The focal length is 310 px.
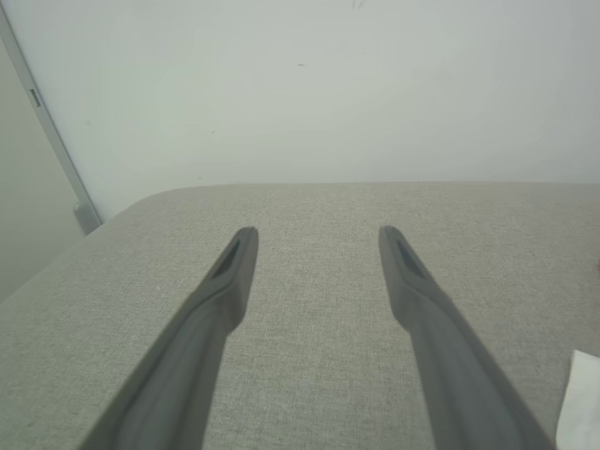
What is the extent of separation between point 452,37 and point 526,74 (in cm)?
15.2

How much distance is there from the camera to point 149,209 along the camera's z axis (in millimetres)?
485

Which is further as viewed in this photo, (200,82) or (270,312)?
(200,82)

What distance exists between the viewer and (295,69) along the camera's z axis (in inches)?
22.77

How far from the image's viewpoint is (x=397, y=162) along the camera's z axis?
2.068 ft

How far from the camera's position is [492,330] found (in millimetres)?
211

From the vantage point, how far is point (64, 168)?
78.9 cm

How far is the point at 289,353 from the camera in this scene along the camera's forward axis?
0.225 m

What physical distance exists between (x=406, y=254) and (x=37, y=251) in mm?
912

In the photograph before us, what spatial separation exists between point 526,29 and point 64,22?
2.892ft

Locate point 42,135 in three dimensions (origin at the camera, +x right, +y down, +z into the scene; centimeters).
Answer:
(-59.7, -20.7, 72.9)

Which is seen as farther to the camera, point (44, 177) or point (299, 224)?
point (44, 177)

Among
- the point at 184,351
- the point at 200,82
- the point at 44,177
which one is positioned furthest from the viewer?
the point at 44,177

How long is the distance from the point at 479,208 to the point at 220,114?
54.1 centimetres

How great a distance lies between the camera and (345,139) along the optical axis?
630 millimetres

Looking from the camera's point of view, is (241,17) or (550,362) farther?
(241,17)

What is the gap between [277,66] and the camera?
0.584 metres

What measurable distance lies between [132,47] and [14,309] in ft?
1.762

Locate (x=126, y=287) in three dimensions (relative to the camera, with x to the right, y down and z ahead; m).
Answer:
(-0.171, 0.062, 0.316)

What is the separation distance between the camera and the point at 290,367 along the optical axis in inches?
8.49

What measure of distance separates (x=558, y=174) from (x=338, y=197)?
504mm

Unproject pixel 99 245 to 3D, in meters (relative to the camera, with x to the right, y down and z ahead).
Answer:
(-0.256, 0.026, 0.408)

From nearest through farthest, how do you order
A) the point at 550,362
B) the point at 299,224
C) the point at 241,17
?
the point at 550,362, the point at 299,224, the point at 241,17
